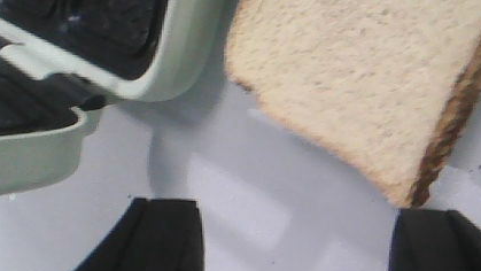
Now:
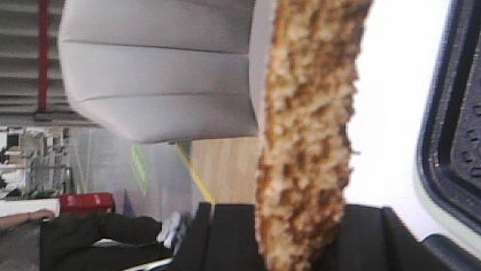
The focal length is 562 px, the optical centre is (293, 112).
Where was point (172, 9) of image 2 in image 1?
out of view
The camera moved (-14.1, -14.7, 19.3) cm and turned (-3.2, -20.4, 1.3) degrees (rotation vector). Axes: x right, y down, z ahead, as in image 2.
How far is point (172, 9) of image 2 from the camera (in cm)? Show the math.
In image 1: out of view, so can't triangulate
Estimated depth ~ 138.9 cm
